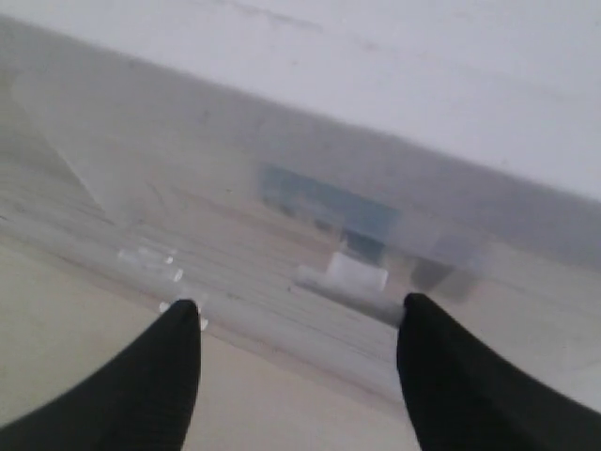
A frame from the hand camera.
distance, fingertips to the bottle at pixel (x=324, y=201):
3.7cm
